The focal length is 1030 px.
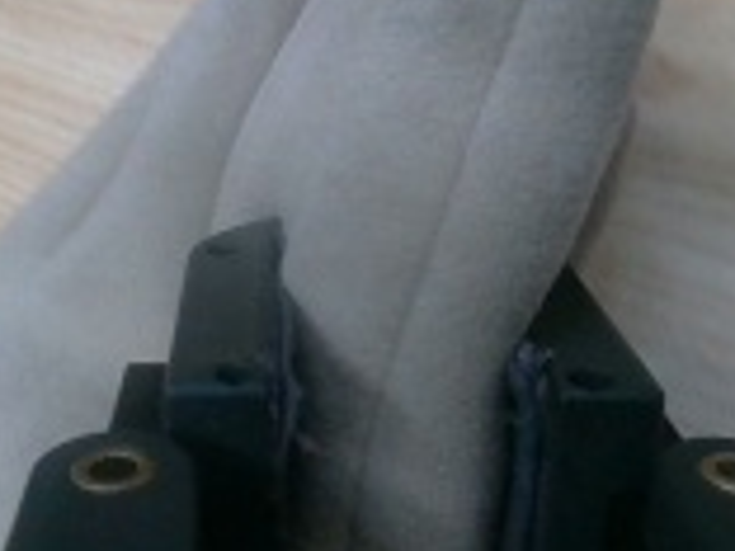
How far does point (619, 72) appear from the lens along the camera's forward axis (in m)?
0.08

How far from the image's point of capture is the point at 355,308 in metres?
0.09

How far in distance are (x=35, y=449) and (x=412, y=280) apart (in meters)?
0.07

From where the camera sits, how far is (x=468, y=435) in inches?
3.39

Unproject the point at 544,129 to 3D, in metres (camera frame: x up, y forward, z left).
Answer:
(0.012, 0.083, -0.014)

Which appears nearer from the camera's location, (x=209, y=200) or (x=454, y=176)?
(x=454, y=176)

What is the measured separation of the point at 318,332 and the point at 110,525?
29 mm

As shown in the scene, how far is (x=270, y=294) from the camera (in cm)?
8.9

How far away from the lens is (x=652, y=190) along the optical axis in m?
0.14

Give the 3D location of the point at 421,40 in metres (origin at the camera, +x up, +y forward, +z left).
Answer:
(0.019, 0.085, -0.004)

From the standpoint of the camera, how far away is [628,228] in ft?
0.47

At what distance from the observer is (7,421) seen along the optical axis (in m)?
0.14

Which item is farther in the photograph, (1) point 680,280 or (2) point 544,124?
(1) point 680,280

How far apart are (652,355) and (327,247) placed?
61mm

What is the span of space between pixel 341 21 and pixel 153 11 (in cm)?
8.9

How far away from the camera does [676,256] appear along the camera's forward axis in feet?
0.46

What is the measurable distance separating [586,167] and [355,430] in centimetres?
2.9

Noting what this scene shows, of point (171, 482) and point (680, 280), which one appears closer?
point (171, 482)

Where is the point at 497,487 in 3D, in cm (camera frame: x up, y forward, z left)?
(-1.8, 8.8, -1.1)

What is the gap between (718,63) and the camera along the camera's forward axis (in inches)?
5.96
